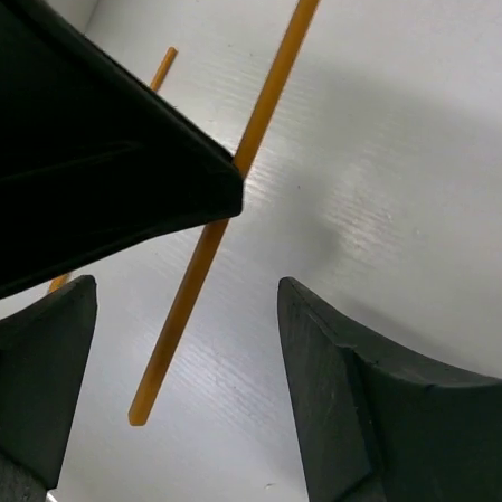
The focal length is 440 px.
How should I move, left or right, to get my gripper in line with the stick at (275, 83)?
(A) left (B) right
B

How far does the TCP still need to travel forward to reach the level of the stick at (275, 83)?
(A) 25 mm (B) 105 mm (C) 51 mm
A

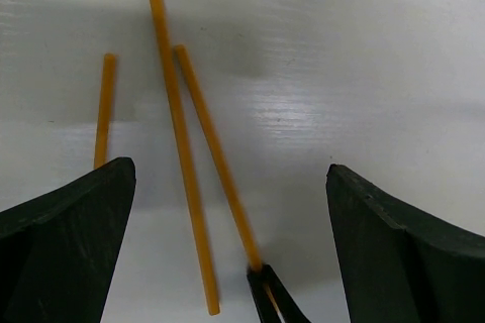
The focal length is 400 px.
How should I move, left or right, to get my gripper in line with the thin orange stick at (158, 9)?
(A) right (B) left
B

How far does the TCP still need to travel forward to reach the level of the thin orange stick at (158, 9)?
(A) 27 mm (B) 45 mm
B

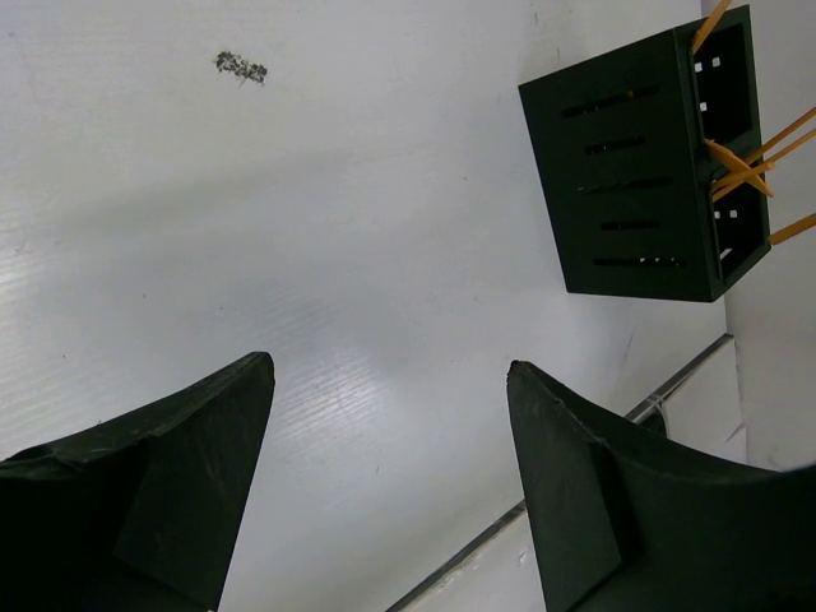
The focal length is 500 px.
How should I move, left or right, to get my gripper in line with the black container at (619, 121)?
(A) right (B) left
A

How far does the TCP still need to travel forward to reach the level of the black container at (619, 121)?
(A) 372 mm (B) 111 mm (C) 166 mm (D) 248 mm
D

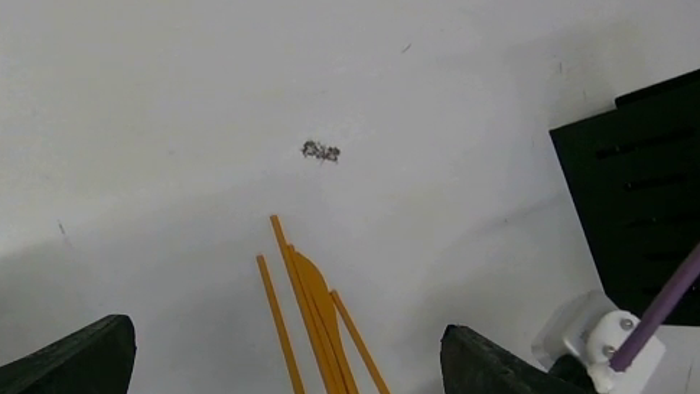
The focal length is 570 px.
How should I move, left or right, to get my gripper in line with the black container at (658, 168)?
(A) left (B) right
B

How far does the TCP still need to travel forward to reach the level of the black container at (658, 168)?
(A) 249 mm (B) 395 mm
A

